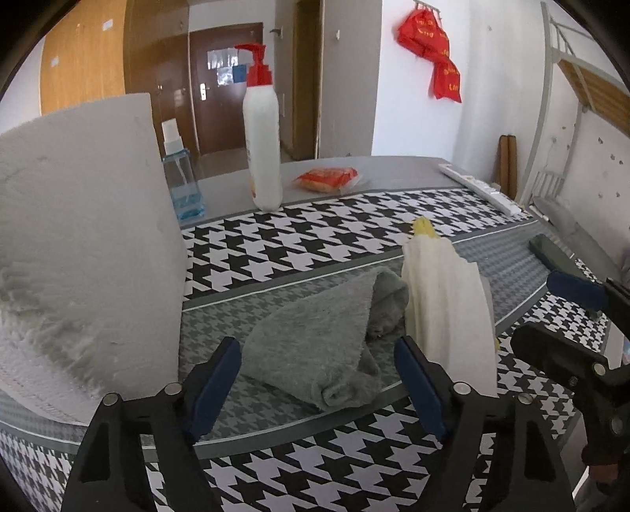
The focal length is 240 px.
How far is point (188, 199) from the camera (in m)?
0.255
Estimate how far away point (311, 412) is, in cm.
12.2
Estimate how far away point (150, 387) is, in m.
0.090
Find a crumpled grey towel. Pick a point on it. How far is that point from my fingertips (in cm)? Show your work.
Where the fingertips would meet: pixel (316, 337), depth ≈ 13.1 cm
Crumpled grey towel: pixel (323, 335), depth ≈ 11.1 cm
Ahead = object depth - fingertip depth = 11.1 - 13.1 = -2.0 cm
Right of the fingertips ≈ 0.3 cm
Down from the fingertips ≈ -0.6 cm
Total distance = sqrt(ahead^2 + right^2 + down^2) = sqrt((-2.0)^2 + 0.3^2 + (-0.6)^2) = 2.1 cm
